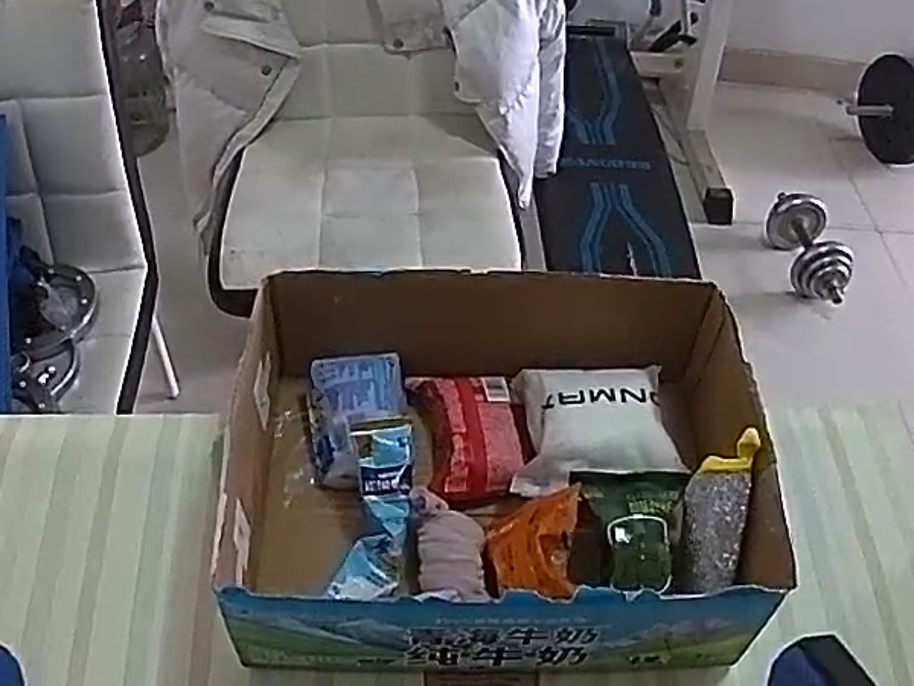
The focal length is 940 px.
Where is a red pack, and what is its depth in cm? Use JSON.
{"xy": [463, 433], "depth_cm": 64.8}
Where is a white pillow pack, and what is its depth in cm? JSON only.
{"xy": [597, 413], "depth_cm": 62.3}
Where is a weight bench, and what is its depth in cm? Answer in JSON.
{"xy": [628, 191], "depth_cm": 173.2}
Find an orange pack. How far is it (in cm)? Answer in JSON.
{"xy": [533, 538], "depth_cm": 56.6}
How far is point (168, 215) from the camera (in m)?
1.89
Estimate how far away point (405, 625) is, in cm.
51.0
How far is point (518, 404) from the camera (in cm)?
67.0
